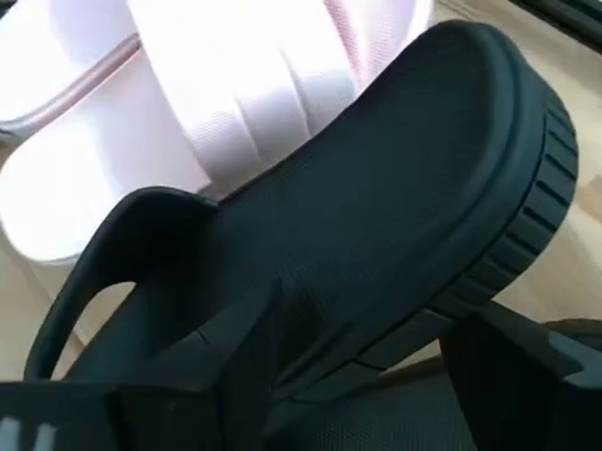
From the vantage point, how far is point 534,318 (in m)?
0.28

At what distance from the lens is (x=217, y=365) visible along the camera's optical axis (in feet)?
0.21

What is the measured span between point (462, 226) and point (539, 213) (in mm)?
16

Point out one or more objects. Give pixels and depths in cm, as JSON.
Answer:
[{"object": "black slide", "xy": [393, 214], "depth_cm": 9.8}]

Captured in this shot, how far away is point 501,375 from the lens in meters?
0.07

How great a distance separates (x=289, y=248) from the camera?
0.394ft

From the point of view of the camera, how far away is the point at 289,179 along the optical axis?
0.13 meters

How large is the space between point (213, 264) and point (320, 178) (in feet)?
0.16

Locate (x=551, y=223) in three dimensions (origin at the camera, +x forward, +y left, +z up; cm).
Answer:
(8.1, -5.2, 0.0)

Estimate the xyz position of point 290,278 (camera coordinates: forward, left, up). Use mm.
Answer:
(114, 3, -15)

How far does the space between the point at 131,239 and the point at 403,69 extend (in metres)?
0.11

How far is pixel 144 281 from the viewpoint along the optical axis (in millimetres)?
164

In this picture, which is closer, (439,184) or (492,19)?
(439,184)

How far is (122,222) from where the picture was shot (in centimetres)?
14.3

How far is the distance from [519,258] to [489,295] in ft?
0.03

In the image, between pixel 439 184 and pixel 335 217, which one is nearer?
pixel 439 184

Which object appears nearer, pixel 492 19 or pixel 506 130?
pixel 506 130

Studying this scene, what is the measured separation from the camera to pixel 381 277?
92 millimetres
